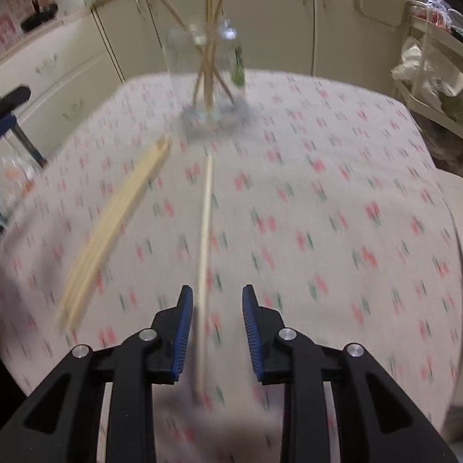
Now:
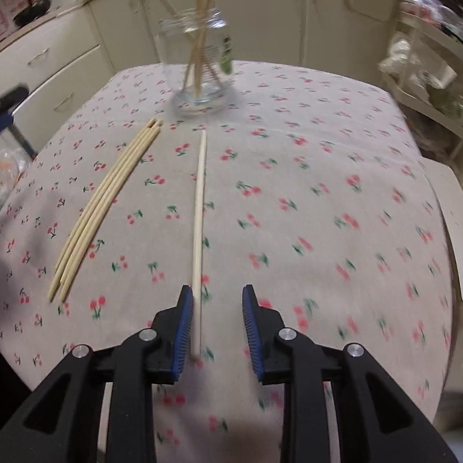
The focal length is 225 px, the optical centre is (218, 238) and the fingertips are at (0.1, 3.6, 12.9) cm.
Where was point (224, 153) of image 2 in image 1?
[238, 177]
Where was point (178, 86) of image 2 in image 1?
[188, 100]
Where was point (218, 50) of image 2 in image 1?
[229, 61]
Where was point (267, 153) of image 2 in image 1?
[282, 177]
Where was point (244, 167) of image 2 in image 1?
[259, 193]
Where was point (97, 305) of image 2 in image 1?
[105, 337]
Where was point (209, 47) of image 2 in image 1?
[220, 59]
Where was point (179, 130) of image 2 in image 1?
[190, 150]
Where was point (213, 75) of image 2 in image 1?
[224, 88]
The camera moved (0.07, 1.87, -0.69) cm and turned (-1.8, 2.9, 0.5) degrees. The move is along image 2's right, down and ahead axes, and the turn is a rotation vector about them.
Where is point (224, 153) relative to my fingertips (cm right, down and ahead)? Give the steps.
Match in image 1: (238, 177)
Lens distortion: too large to triangulate
Estimated depth ≈ 19.0 cm
Right of the camera ≈ 0.6 cm
Down from the camera ≈ -7.5 cm
Offset = (right, down, depth) - fingertips = (0.6, -7.5, 19.0) - (0.1, 3.6, 12.9) = (0.5, -11.1, 6.1) cm
Between the fingers? no
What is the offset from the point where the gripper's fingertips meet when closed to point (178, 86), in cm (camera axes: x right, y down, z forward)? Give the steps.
Match in image 1: (188, 100)
Lens distortion: too large to triangulate
Estimated depth ≈ 22.0 cm
Right of the camera ≈ -4.7 cm
Down from the camera ≈ -18.1 cm
Offset = (right, down, depth) - fingertips = (-4.7, -18.1, 22.0) - (0.1, 3.6, 12.9) = (-4.8, -21.7, 9.1) cm
Between the fingers? no
